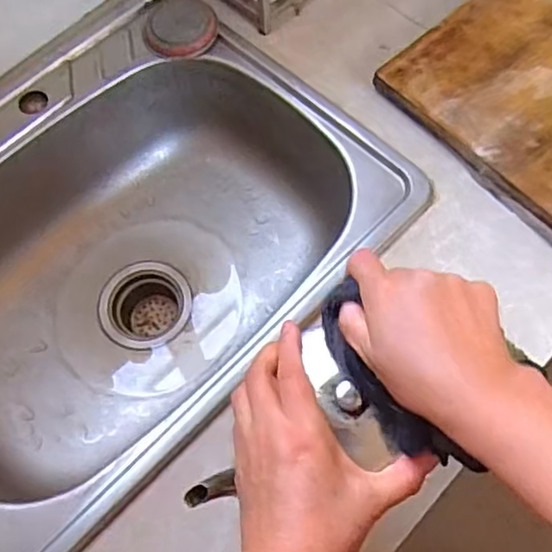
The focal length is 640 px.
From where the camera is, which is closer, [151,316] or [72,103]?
[72,103]

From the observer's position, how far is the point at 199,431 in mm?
541

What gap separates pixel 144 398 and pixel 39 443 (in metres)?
0.118

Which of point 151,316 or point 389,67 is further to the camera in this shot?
point 151,316

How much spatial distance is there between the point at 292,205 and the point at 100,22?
0.305m

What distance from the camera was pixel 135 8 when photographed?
2.381 feet

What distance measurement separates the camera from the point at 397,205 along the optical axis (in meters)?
0.620

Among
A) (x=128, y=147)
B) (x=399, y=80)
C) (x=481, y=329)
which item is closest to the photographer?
(x=481, y=329)

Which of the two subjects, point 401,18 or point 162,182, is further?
point 162,182

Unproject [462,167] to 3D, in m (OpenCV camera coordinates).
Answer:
(0.186, -0.108, 0.640)

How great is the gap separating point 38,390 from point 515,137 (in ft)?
1.850

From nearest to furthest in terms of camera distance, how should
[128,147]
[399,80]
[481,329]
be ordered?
[481,329]
[399,80]
[128,147]

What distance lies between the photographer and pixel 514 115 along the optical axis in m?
0.629

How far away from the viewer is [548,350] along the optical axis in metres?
0.555

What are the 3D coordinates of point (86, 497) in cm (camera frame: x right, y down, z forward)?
(-15.3, 17.9, 51.2)

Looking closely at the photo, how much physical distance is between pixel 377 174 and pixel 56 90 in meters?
0.360

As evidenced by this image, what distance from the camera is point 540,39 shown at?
2.194 feet

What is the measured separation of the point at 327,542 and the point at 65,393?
0.449 metres

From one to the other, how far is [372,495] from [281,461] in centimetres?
5.4

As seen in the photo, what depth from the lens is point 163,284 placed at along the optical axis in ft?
2.513

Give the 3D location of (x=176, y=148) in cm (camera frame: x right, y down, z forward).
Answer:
(-12.3, -15.7, 78.1)

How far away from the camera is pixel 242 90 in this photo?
28.10 inches

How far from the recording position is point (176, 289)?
2.492 ft
